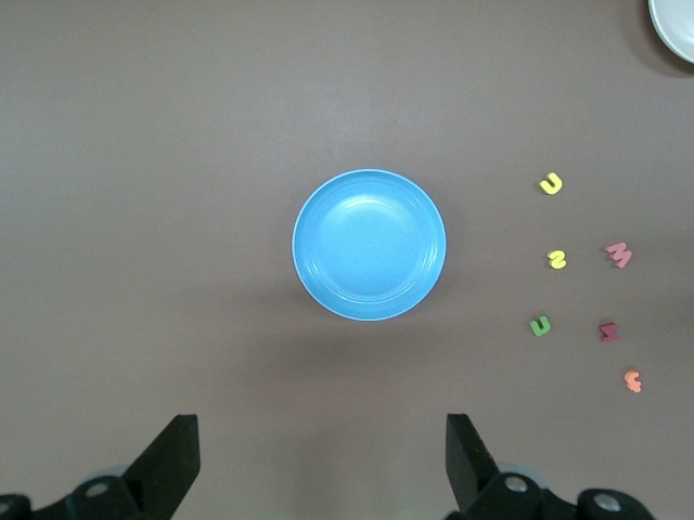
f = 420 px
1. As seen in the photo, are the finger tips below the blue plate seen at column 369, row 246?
Yes.
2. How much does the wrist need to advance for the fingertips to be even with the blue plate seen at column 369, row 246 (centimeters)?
Something like 40 centimeters.
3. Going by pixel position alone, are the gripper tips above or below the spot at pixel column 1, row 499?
The gripper tips appear above the spot at pixel column 1, row 499 in the picture.
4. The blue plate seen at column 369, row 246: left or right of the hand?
That's right.
